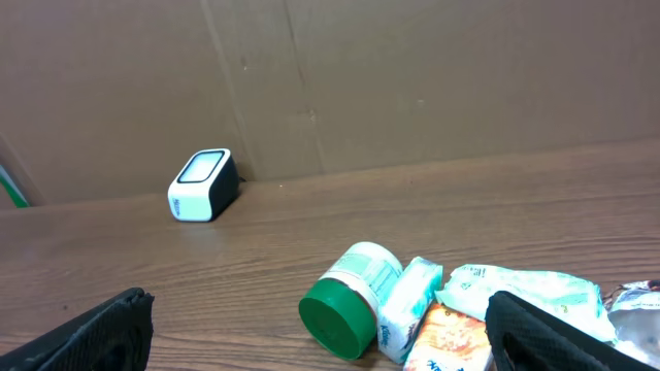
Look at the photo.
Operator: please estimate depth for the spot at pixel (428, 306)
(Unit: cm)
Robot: The spot at pixel (428, 306) sits about 27.6 centimetres away.
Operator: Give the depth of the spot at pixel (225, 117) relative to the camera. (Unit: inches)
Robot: Depth: 25.8 inches.
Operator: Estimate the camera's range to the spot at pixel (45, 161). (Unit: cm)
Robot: I'd estimate 79.6 centimetres.
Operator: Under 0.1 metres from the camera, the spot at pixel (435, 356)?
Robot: No
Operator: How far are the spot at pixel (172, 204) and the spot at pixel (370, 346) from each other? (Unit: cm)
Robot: Straight line: 43.9 centimetres.
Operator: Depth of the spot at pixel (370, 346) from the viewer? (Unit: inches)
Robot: Depth: 11.4 inches.
